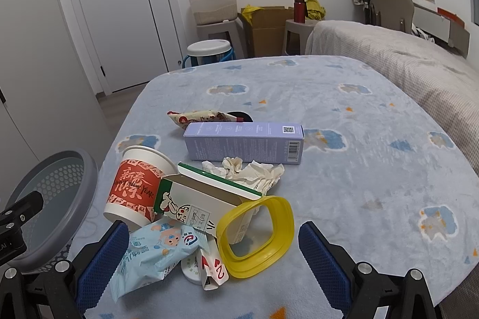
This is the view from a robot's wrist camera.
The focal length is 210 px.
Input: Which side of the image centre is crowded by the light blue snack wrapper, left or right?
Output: left
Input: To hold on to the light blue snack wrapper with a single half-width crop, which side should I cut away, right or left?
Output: right
